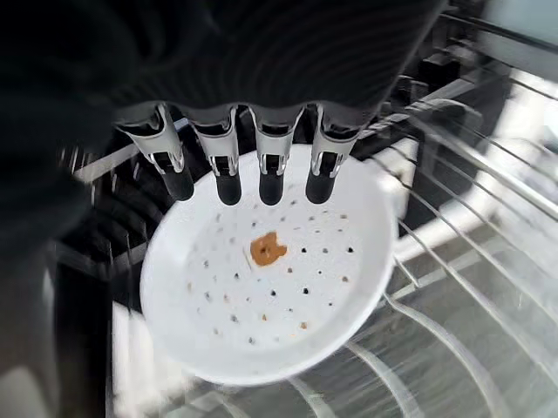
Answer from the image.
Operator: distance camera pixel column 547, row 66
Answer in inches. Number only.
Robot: 10.3
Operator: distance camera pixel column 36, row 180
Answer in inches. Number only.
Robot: 2.5
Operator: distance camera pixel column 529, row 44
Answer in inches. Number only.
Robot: 9.9
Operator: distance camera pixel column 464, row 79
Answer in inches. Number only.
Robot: 10.8
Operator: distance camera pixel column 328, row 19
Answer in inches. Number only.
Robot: 1.7
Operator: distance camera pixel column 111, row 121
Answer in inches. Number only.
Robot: 2.4
